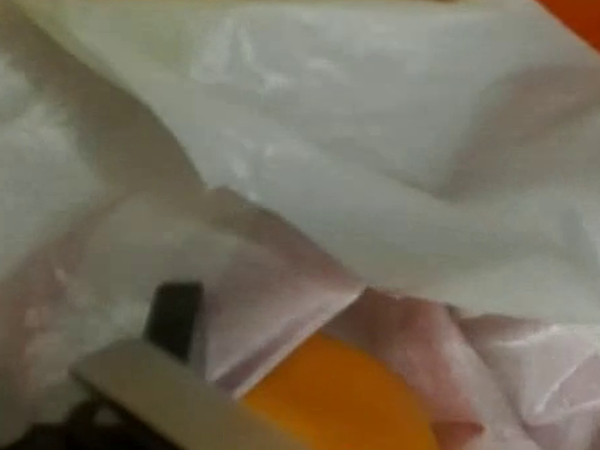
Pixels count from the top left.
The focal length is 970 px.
Tell me the distance from the viewpoint to the point at (356, 16).
Approx. 140mm.
The point at (431, 277) closer than the point at (221, 413)?
Nope.
Between the point at (221, 413) and the point at (162, 13), what's the distance?
Approx. 63mm.
Find out if the point at (162, 13) is farther than 67mm from the camera
Yep.
Find the distance between the point at (356, 16) and the point at (431, 277).
Approx. 46mm.
What is the depth value of the point at (595, 5)?
Approx. 146mm.
Compute the depth of the point at (435, 125) in camera coordinates.
Approx. 148mm.
How far is it from the point at (243, 240) over to the point at (435, 125)?
Approx. 36mm.
